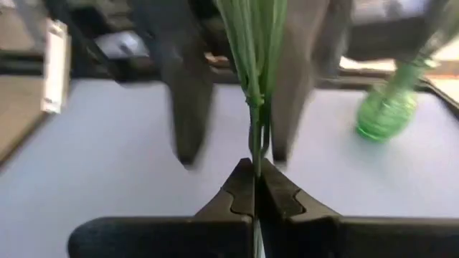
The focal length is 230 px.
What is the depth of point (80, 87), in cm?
43.0
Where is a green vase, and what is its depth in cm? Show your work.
Pixel: (388, 107)
Edges: (375, 85), (413, 113)
Apparent size = sqrt((413 - 375)**2 + (113 - 85)**2) = 47 px
Actual size ~ 6.7 cm
Distance = focal length * actual size / apparent size = 230 * 6.7 / 47 = 32.8 cm
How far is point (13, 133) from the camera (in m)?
0.331
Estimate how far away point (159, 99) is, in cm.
41.5
